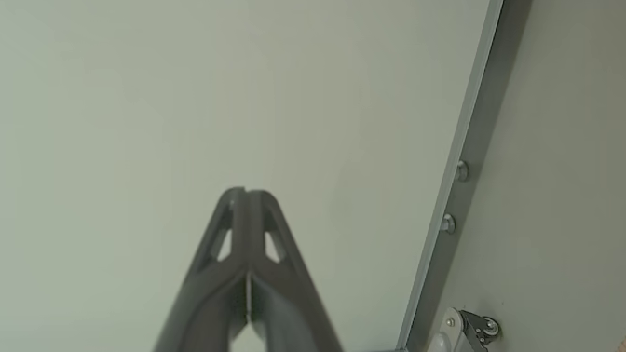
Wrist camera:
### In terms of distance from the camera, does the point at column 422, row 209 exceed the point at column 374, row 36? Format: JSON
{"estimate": true}

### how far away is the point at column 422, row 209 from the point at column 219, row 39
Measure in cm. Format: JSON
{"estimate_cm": 45.6}

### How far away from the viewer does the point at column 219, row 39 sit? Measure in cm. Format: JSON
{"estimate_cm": 60.7}

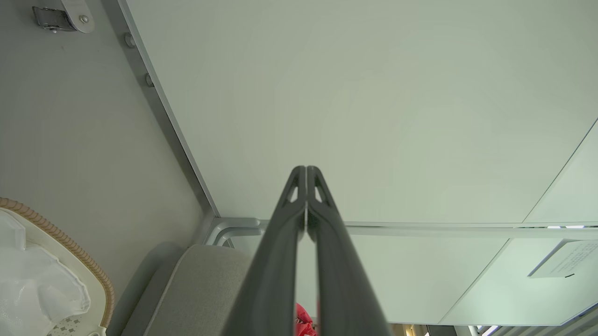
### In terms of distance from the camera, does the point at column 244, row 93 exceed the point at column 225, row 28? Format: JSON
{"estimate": true}

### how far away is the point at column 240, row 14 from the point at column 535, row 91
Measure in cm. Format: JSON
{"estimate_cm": 67.9}

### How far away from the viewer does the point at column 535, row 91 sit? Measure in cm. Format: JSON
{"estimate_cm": 48.8}

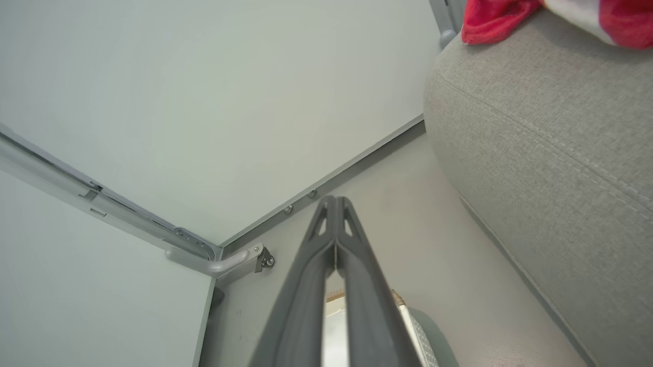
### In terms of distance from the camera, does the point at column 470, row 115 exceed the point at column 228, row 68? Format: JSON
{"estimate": false}

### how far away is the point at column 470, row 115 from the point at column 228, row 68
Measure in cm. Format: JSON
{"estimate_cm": 51.2}

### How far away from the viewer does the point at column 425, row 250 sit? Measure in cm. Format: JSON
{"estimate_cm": 53.6}

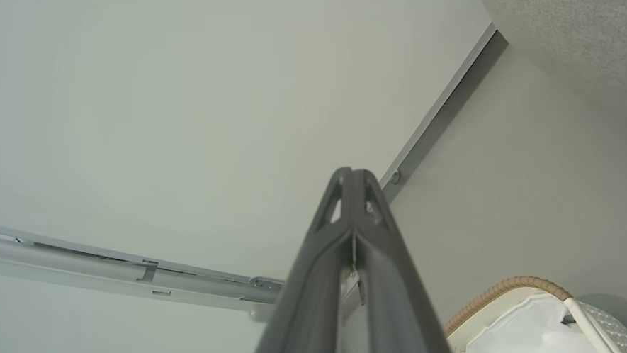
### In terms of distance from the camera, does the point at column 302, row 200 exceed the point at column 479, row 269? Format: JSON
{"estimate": true}

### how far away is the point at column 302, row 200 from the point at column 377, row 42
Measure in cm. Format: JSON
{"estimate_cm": 39.6}

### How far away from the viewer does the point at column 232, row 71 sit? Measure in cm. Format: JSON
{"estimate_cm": 62.5}

